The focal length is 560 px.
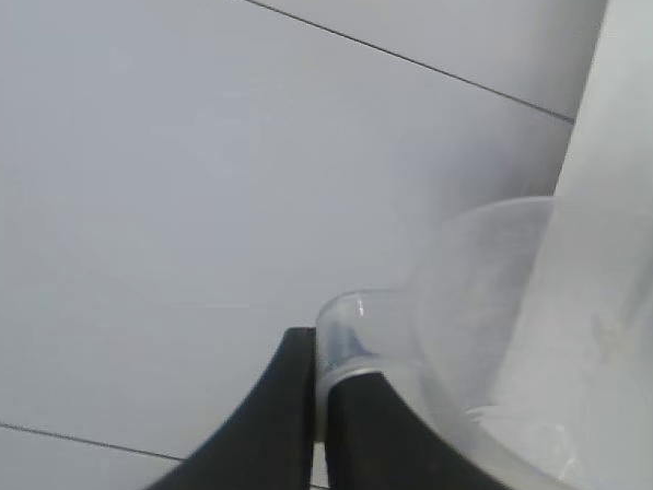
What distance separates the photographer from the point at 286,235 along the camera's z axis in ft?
1.684

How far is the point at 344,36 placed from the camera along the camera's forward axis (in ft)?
1.577

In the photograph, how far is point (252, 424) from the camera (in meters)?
0.083

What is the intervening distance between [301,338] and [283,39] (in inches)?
15.98

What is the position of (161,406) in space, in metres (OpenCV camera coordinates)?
(-0.156, 0.152, 0.539)

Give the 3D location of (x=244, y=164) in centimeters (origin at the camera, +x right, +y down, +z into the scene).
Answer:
(-7.1, -7.0, 49.1)

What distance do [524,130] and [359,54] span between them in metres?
0.172

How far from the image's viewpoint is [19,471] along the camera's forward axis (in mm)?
538

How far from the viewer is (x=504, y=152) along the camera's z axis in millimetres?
527

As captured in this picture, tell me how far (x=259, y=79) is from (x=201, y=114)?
5.7 centimetres

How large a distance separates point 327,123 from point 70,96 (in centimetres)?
21.1

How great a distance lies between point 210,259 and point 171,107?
0.444 ft

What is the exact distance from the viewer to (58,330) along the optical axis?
1.657 ft

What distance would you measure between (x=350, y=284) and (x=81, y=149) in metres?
0.259

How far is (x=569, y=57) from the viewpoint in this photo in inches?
20.53

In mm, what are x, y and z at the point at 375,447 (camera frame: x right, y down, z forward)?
(6, 27, 76)

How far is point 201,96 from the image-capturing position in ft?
1.544

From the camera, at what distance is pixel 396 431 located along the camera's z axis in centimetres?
8.0
